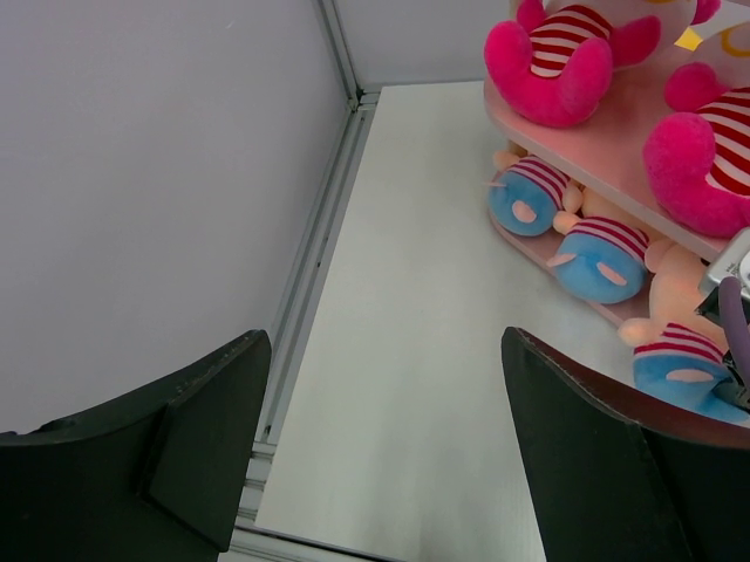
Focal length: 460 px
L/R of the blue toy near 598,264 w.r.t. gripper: Right.
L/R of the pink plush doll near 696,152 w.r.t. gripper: Right.
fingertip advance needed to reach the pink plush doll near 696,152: 157 mm.
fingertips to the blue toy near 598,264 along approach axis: 216 mm.
